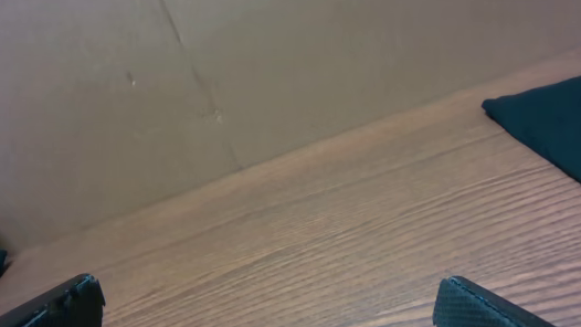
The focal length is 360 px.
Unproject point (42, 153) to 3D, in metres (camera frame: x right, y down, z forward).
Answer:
(-0.438, -0.019, 0.603)

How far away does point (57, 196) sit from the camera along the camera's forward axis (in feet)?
2.10

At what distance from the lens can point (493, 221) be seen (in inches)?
13.24

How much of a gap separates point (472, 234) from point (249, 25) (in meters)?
0.41

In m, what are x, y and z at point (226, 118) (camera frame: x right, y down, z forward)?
(-0.108, -0.075, 0.600)

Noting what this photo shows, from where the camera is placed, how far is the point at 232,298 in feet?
1.20

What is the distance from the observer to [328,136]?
0.63m

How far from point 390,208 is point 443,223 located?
2.44 inches

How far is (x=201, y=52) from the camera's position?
21.73 inches

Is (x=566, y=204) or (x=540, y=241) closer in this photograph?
(x=540, y=241)

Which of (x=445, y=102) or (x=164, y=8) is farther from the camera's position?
(x=445, y=102)

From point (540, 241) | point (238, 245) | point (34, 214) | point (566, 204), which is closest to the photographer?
point (540, 241)

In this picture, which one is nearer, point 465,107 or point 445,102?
point 465,107

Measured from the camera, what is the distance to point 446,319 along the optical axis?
0.09 metres

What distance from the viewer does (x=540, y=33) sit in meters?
0.57

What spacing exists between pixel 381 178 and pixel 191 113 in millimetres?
326

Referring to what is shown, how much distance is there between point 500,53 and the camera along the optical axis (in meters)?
0.58

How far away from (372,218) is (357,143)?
7.65 inches

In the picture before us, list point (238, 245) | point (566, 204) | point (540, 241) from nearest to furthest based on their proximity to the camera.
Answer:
1. point (540, 241)
2. point (566, 204)
3. point (238, 245)

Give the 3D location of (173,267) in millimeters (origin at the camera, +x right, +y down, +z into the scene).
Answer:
(-151, 135, 454)

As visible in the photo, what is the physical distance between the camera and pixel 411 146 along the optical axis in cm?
50.5

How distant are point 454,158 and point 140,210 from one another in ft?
1.74

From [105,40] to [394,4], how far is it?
0.44m
